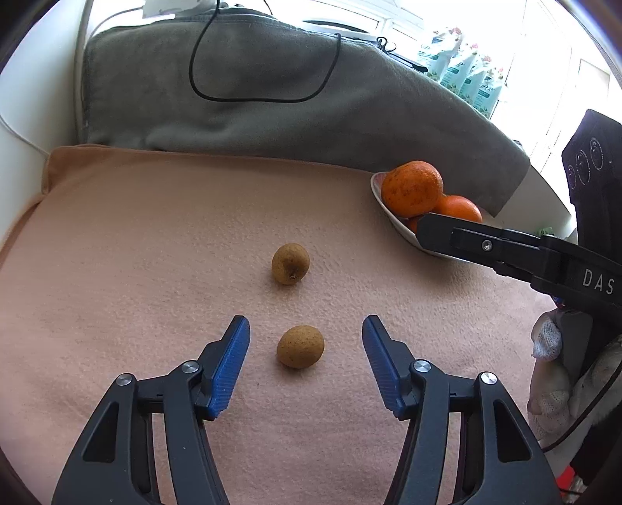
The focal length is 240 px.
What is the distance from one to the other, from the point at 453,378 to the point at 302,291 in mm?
123

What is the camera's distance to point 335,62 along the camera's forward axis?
20.2 centimetres

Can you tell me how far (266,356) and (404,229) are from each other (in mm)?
173

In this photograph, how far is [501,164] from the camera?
0.334 metres

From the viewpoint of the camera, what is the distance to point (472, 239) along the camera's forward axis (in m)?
0.089

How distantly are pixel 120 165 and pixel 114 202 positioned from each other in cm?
8.0

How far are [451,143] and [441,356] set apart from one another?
1.065 feet

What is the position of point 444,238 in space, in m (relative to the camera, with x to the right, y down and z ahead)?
(0.068, -0.009, 0.103)

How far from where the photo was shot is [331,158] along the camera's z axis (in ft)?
0.968

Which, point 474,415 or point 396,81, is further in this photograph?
point 396,81

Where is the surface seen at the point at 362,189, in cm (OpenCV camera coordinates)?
(7.6, -9.2, 30.8)

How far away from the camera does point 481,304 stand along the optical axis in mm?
213

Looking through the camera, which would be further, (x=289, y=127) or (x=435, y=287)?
(x=289, y=127)

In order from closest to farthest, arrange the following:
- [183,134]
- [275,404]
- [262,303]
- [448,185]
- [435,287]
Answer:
[275,404] < [262,303] < [435,287] < [183,134] < [448,185]

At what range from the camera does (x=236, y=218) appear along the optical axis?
0.689 feet

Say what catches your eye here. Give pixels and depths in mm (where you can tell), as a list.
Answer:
- grey blanket (271, 124): 246 mm
- black cable (201, 94)

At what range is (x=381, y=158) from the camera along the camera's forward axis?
30.9 centimetres

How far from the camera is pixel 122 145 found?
0.732 feet
